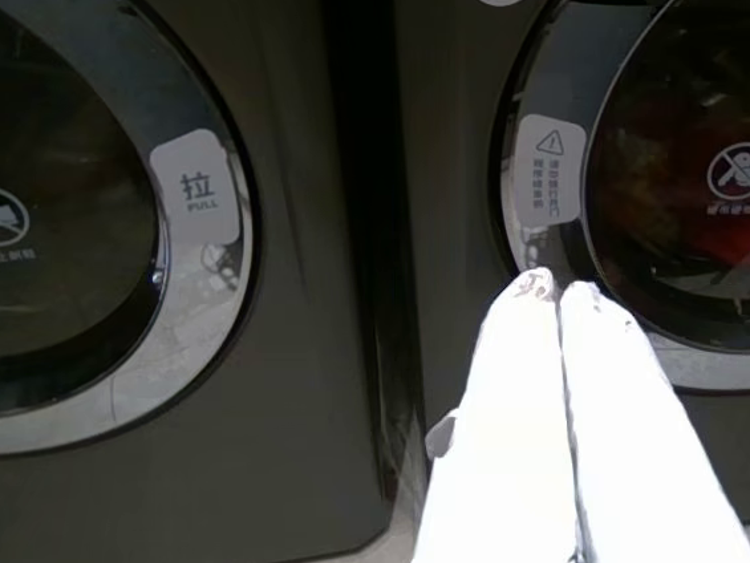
Grasp planning: width of the label seen at column 190, row 160? Answer in centimeters. 5.5
